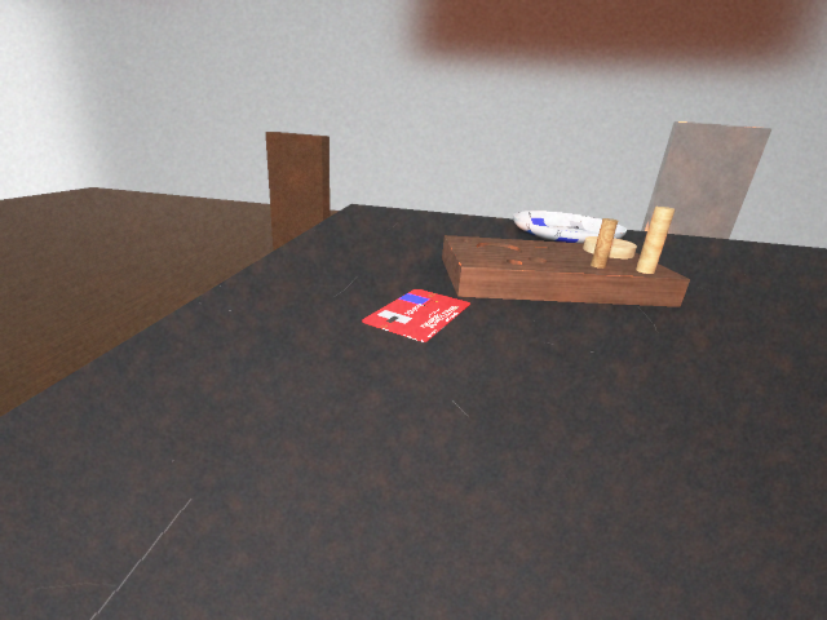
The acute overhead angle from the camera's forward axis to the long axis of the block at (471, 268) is 85 deg.
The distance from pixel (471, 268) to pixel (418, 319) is 7.6 cm.
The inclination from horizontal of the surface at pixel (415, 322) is 0 deg.
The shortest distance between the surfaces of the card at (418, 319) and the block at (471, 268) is 0.8 cm.
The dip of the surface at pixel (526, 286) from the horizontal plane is 90 deg.
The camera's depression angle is 24 deg.
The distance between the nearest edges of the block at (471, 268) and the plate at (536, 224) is 8.1 cm.
